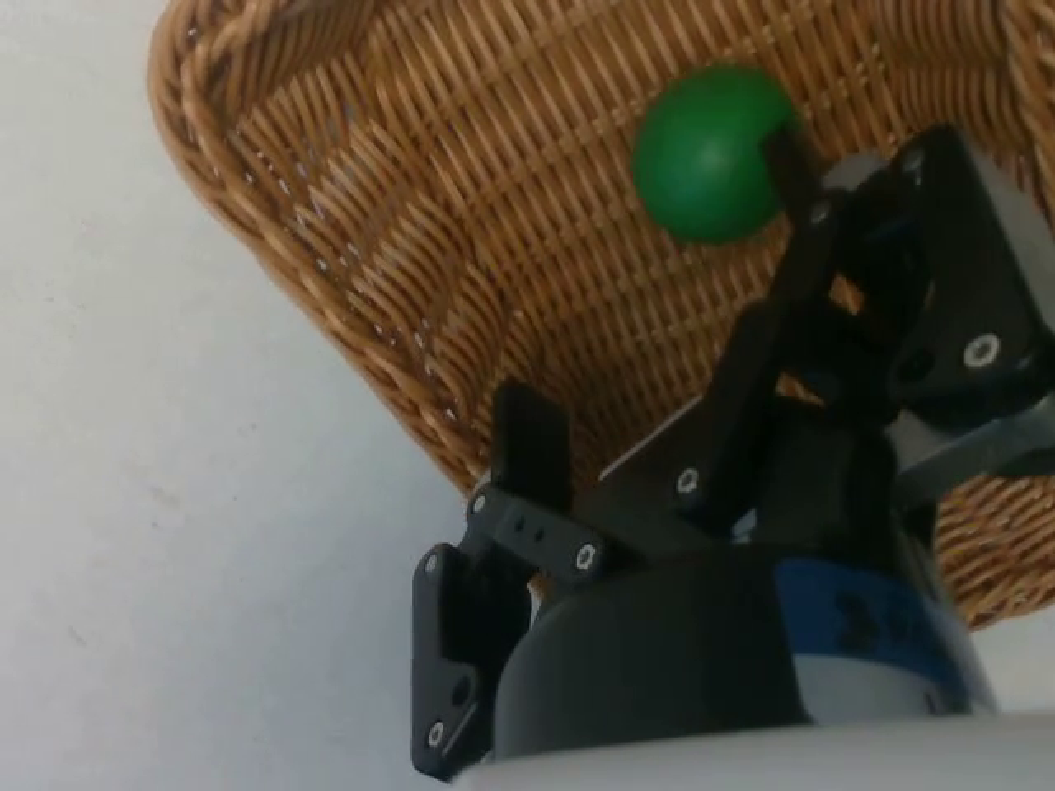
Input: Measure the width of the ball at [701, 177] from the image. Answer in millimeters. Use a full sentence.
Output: The ball at [701, 177] is approximately 34 millimeters in width.
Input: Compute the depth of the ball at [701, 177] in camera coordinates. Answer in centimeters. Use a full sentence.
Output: The distance from the camera to the ball at [701, 177] is 24.5 centimeters.
